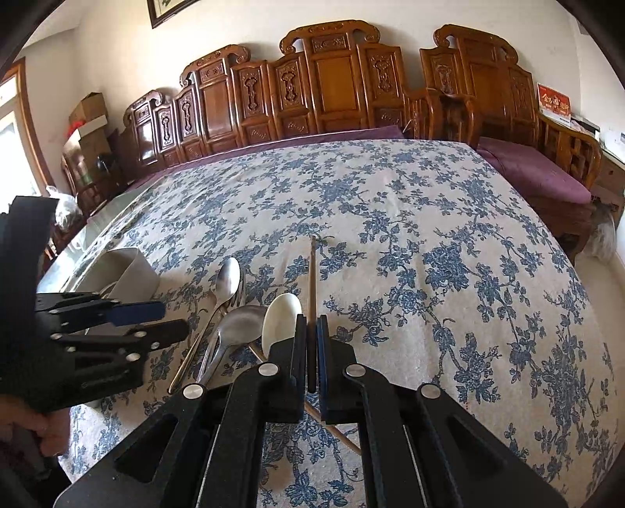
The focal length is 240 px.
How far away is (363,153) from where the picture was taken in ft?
1.536

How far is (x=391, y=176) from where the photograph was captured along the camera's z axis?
0.368 metres

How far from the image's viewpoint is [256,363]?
0.177 metres

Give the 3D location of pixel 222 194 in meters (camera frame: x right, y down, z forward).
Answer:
(-0.175, -0.138, 0.441)

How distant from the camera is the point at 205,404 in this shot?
0.207 ft

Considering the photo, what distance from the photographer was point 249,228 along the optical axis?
325 mm

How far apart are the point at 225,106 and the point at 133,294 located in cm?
133.8

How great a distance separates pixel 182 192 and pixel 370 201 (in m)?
0.461

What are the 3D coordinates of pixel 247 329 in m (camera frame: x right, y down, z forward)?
(-0.055, 0.056, 0.197)

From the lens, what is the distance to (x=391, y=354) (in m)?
0.163

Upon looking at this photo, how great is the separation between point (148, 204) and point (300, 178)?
43.7 cm

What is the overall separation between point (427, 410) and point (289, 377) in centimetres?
4.8

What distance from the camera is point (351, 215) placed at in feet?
0.993

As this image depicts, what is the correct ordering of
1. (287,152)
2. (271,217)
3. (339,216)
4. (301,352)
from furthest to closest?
(287,152) > (271,217) > (339,216) > (301,352)

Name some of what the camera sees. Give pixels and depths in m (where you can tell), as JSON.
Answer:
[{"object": "purple-cushioned bench", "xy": [535, 172]}, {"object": "blue floral cloth", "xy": [410, 218], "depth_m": 0.277}, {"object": "brown chopstick", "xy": [312, 273]}]

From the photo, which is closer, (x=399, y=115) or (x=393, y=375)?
(x=393, y=375)

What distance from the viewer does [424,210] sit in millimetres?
285

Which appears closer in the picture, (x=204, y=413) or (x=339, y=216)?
(x=204, y=413)
